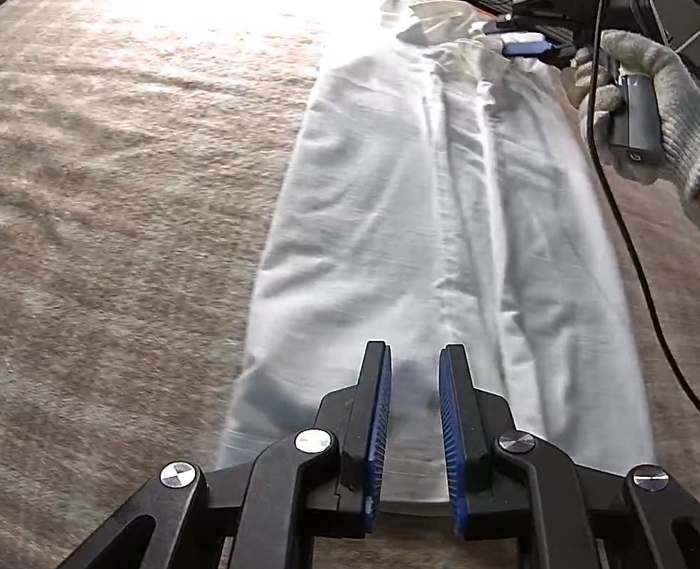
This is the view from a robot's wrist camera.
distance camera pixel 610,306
Approximately 9.8 in.

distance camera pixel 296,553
Approximately 2.3 in.

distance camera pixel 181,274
Approximately 7.9 in.

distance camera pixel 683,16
Approximately 42.9 in.

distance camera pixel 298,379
Approximately 7.1 in.

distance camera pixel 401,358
Approximately 7.8 in.

